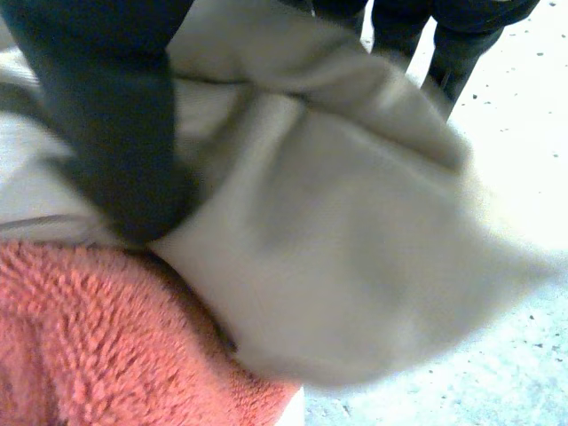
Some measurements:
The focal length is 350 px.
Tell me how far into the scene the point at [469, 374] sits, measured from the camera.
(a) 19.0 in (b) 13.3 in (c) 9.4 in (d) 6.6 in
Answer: (a) 19.0 in
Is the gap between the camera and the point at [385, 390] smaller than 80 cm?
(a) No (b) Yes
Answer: (b) Yes
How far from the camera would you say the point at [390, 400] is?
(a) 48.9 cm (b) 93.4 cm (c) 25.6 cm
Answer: (a) 48.9 cm
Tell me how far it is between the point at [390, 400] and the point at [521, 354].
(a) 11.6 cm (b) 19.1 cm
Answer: (b) 19.1 cm
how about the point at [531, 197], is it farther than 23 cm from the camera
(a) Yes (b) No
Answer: (a) Yes
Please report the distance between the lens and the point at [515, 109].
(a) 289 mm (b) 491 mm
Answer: (b) 491 mm
